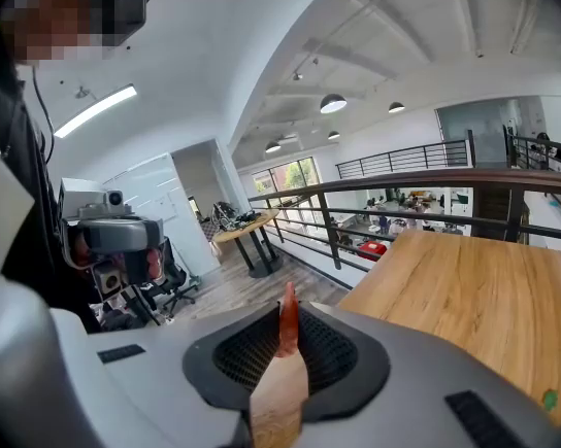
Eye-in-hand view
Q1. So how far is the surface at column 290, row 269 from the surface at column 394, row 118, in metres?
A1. 5.99

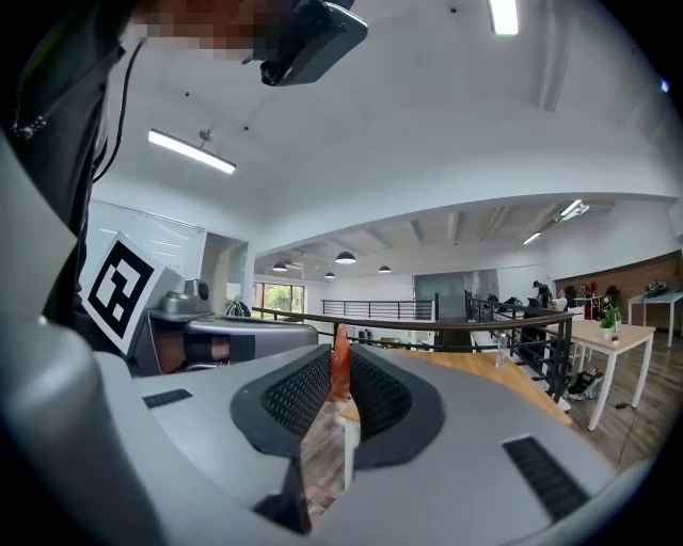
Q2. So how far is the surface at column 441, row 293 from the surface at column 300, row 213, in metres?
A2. 6.18

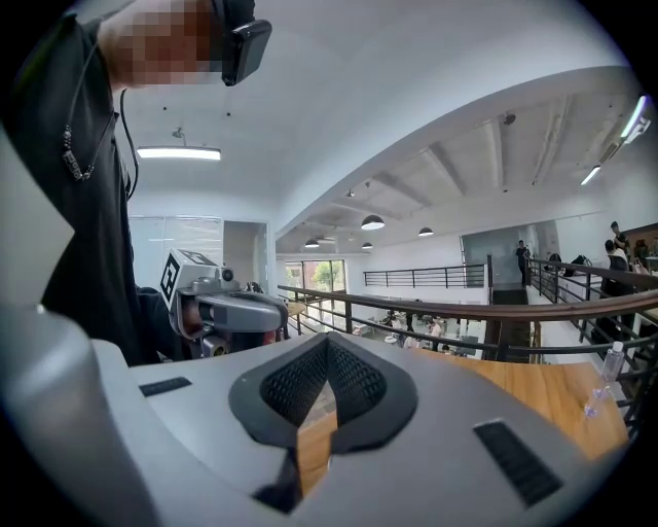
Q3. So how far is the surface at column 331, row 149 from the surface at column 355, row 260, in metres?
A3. 6.57

